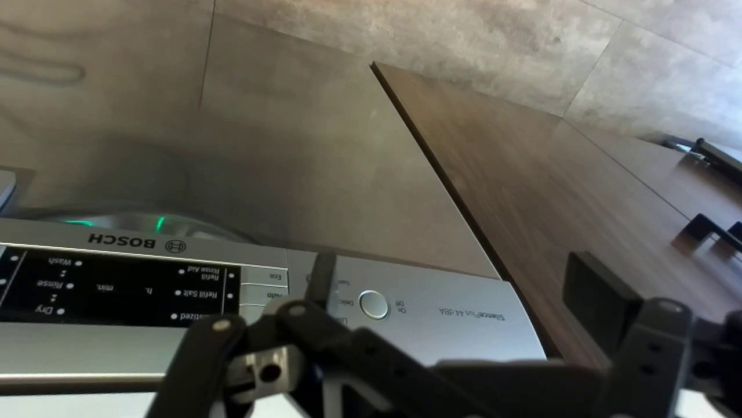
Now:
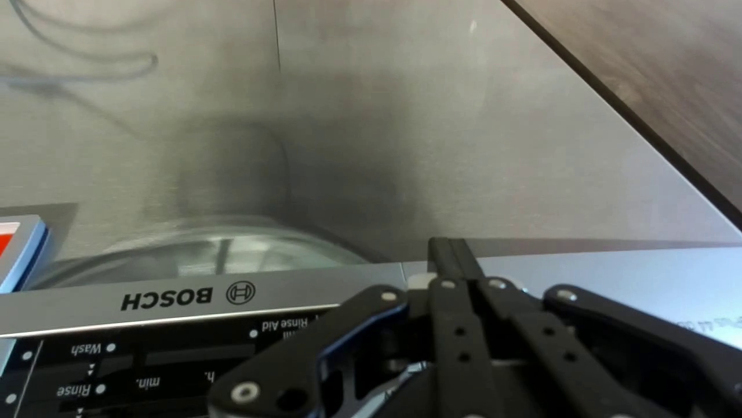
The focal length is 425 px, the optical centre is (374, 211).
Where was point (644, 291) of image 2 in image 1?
[431, 291]
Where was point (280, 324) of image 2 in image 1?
[201, 269]
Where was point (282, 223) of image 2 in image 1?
[204, 215]
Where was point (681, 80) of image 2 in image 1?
[494, 182]
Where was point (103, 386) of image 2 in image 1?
[72, 285]
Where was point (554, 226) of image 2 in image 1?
[389, 250]
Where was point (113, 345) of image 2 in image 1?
[80, 262]
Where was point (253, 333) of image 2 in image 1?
[181, 271]
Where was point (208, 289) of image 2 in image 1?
[153, 240]
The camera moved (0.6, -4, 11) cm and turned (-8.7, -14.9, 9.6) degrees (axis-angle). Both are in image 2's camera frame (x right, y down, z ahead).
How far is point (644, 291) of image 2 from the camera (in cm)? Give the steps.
Same point in image 1: (431, 291)
Lens distortion: small
With the camera's turn undone = (431, 291) rotated by (8.7, 14.9, -9.6) degrees = (556, 208)
Disparity in x = 556 - 644 = -88 px
Pixels from centre = 556 - 374 = 182 px
Depth = (focal length · move right - pixels from centre · move ahead) / disparity = (425 · 0.6 - 182 · 11) / (-88) = (255 - 2002) / (-88) = -1747 / (-88) = 19.9 cm
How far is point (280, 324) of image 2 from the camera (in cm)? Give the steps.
Same point in image 1: (201, 269)
Lens distortion: small
With the camera's turn undone = (201, 269) rotated by (8.7, 14.9, -9.6) degrees = (327, 219)
Disparity in y = 219 - 324 = -105 px
Pixels from centre = 219 - 211 = 8 px
Depth = (focal length · move down - pixels from centre · move ahead) / disparity = (425 · (-4) - 8 · 11) / (-105) = (-1700 - 88) / (-105) = -1788 / (-105) = 17.0 cm
